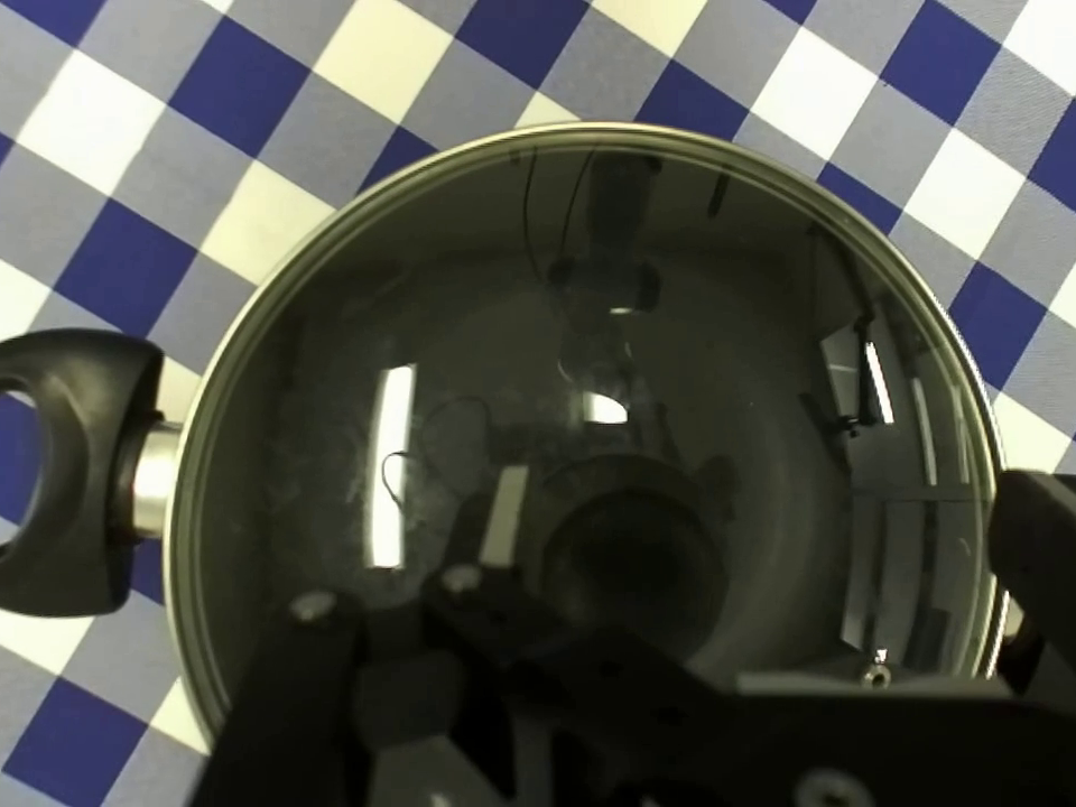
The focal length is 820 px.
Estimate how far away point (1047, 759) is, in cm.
8.4
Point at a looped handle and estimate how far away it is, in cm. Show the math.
Pixel: (92, 483)
Edge pixels: (2, 609), (75, 329)
Apparent size = √((75 - 2)² + (609 - 329)²) = 289 px
Real size ≈ 8.0 cm
Depth = focal length × real size / apparent size = 820 × 8.0 / 289 = 22.7 cm
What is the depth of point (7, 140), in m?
0.327
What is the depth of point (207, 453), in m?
0.238
